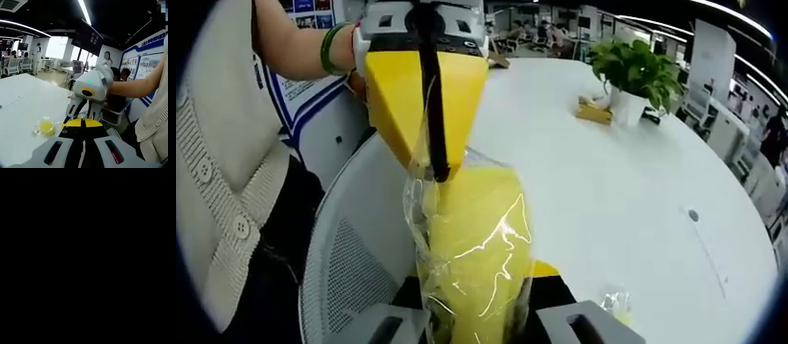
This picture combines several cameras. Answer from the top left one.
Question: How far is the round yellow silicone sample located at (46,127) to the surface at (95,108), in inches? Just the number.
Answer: 10.9

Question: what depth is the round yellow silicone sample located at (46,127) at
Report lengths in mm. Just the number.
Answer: 282

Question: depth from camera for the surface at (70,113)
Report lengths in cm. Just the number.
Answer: 18.7

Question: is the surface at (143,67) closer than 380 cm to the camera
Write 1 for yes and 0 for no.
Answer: 1

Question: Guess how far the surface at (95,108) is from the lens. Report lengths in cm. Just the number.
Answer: 17.5

